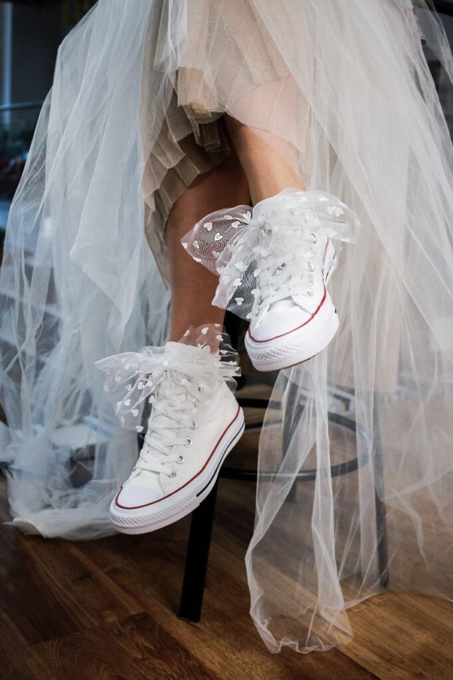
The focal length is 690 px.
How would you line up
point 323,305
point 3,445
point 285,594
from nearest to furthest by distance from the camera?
point 323,305
point 285,594
point 3,445

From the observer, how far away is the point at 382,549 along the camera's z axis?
905 millimetres

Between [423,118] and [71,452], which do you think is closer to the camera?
[423,118]

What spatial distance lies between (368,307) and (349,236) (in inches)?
5.8

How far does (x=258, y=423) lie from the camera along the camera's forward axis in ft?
4.78

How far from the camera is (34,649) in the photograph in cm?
78

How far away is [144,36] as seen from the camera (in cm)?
85

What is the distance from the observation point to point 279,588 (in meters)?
0.80

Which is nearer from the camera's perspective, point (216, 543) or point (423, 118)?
point (423, 118)

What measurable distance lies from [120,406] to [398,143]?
0.46 meters

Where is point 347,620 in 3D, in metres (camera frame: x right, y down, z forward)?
(0.14, 0.33, 0.81)

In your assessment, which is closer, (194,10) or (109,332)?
(194,10)

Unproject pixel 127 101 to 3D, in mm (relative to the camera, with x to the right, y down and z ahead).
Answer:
(-129, -311, 904)

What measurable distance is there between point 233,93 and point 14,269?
1.59 feet

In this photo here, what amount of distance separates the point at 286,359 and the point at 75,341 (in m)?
0.55

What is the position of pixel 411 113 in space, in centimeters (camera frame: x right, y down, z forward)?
(22, -27, 83)

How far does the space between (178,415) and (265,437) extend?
105mm

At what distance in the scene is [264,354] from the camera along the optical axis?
65cm

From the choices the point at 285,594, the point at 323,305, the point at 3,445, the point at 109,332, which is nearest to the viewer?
the point at 323,305

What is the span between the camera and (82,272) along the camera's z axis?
3.46 ft

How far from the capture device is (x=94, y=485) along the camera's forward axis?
3.72ft

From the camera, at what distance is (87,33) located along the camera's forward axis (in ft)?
3.14

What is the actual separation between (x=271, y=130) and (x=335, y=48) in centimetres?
14
